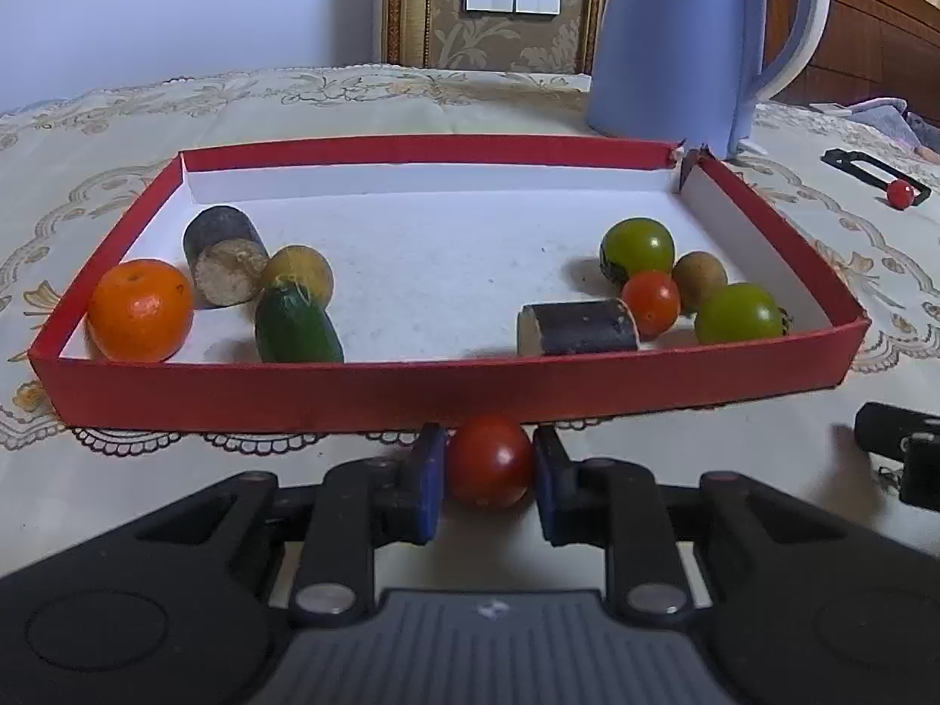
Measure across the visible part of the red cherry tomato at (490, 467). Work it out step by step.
Physical size ≈ 2.5 cm
Edges: (490, 416), (490, 510)
Apparent size = 510 - 416 = 94 px
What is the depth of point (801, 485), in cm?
16.3
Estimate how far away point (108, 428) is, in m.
0.16
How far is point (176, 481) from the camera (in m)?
0.15
